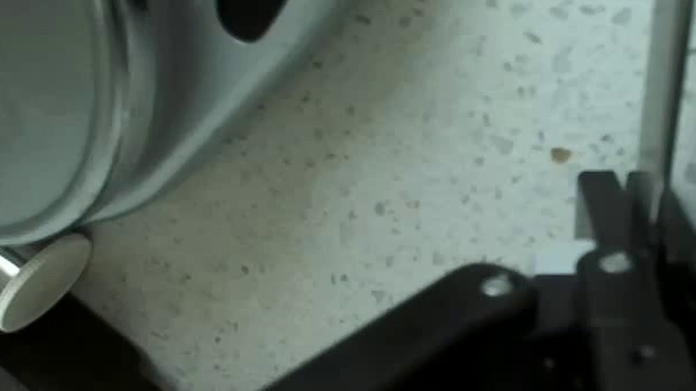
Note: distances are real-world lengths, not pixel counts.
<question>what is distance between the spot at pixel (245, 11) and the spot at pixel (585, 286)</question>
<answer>That's roughly 3.3 inches.</answer>
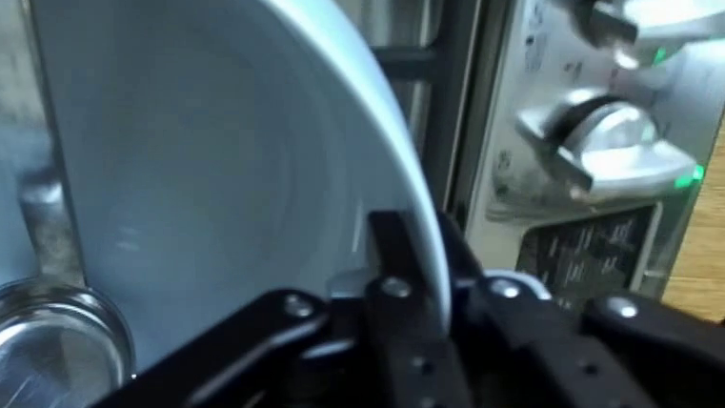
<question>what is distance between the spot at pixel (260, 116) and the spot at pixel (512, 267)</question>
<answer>That's roughly 9.2 inches.</answer>
